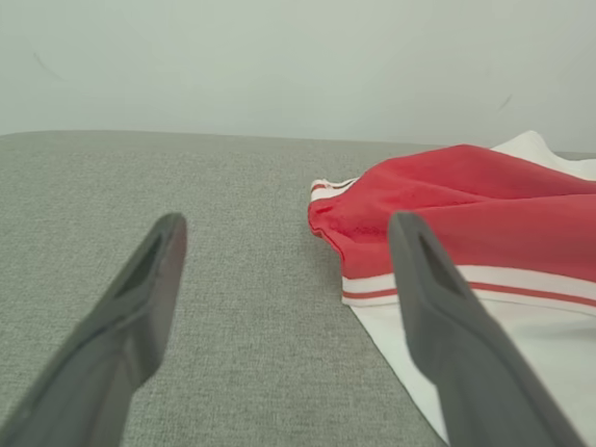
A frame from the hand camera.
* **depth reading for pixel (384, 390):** 24cm
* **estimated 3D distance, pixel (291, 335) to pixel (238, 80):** 44cm
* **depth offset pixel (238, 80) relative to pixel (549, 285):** 36cm
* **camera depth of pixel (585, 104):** 64cm
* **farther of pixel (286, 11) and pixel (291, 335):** Pixel (286, 11)
